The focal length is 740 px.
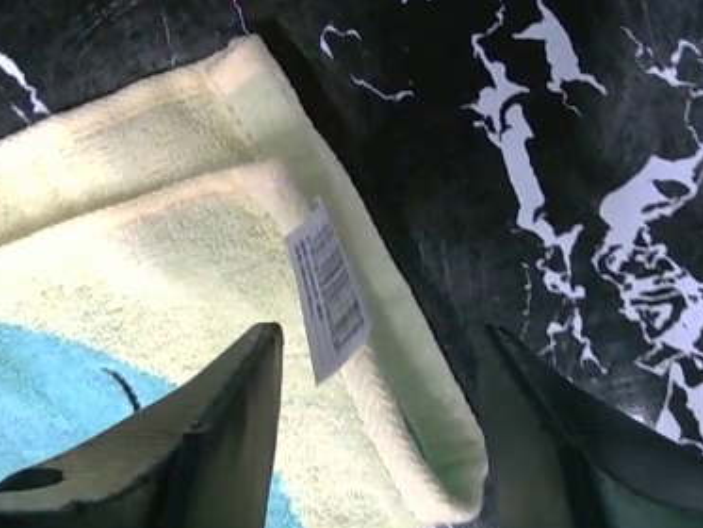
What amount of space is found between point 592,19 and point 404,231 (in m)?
0.061

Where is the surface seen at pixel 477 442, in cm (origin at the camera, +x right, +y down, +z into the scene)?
(3.3, 4.6, 19.0)

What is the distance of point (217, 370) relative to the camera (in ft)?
0.390

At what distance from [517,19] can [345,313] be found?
7.0cm

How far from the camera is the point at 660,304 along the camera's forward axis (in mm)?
173

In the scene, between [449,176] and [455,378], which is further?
[455,378]

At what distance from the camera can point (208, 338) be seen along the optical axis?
0.602 ft

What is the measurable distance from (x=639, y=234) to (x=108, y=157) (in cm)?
12.2

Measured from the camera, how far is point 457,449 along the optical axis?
0.190 m

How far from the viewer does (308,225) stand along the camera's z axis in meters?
0.158

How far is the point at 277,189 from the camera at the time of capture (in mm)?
163

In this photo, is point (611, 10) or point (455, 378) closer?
point (611, 10)

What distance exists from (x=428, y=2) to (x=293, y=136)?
0.040 metres

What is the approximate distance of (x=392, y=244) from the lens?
0.174 m

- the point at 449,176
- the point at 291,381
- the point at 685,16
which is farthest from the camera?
the point at 291,381

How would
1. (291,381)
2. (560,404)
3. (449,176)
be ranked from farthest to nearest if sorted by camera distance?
(291,381)
(449,176)
(560,404)

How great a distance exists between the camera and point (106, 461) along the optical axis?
8.3cm

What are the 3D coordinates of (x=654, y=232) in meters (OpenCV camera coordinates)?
(0.069, -0.007, 0.165)

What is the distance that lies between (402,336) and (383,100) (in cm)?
5.7

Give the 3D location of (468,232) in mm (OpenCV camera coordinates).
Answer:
(27, -7, 171)

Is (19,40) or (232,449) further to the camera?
(19,40)

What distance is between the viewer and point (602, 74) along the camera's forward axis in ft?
0.494

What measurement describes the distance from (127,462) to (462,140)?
10.5 cm
